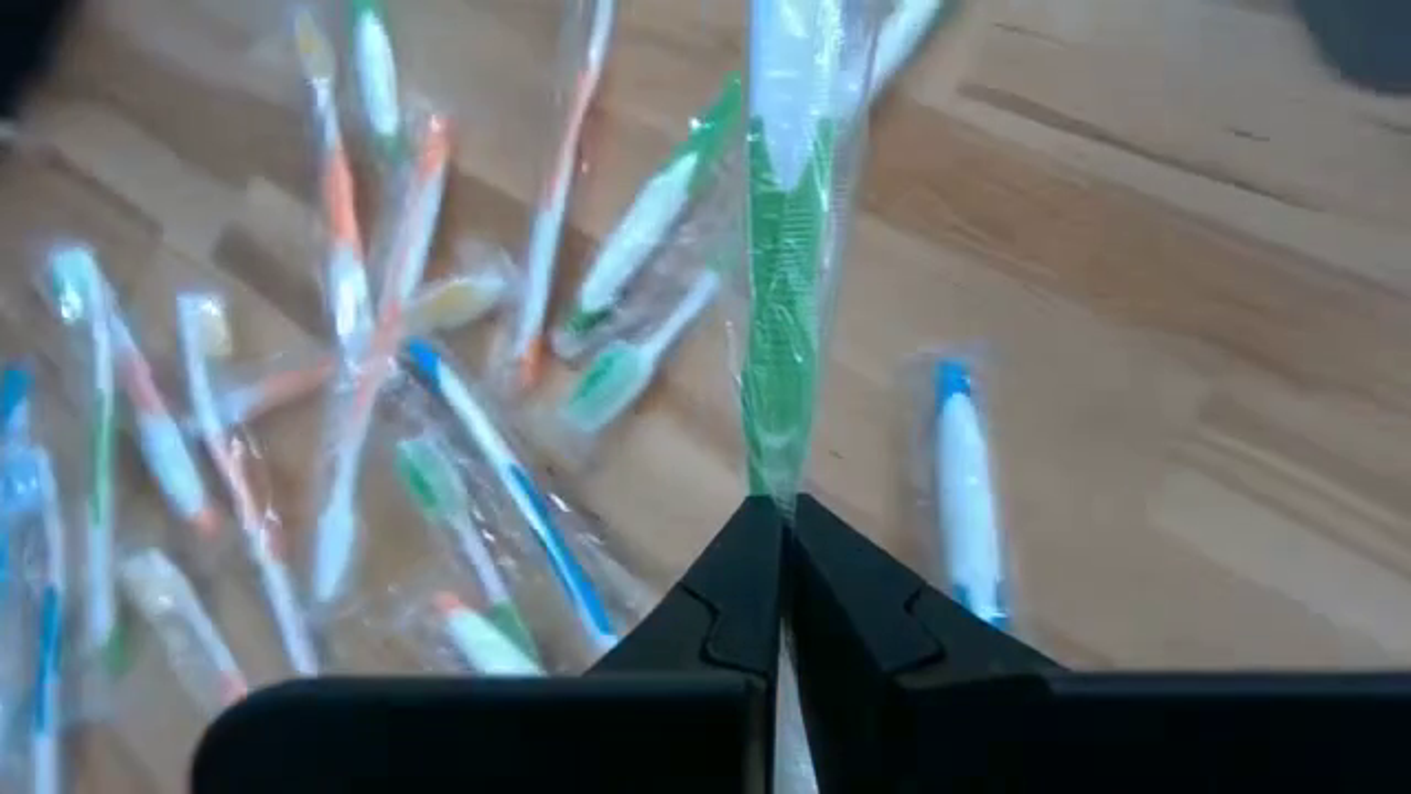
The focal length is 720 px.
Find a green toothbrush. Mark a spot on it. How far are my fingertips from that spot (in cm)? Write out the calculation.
Where the fingertips would meet: pixel (788, 516), depth ≈ 10.9 cm
Green toothbrush: pixel (433, 484), depth ≈ 24.1 cm
Forward = object depth − fingertip depth = 24.1 − 10.9 = 13.2 cm
Right of the fingertips ≈ -10.7 cm
Down from the fingertips ≈ 1.2 cm
Straight-line distance = √(forward² + right² + down²) = √(13.2² + (-10.7)² + 1.2²) = 17.0 cm
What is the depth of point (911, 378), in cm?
19.9
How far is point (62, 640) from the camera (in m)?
0.300
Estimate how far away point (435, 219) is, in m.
0.271
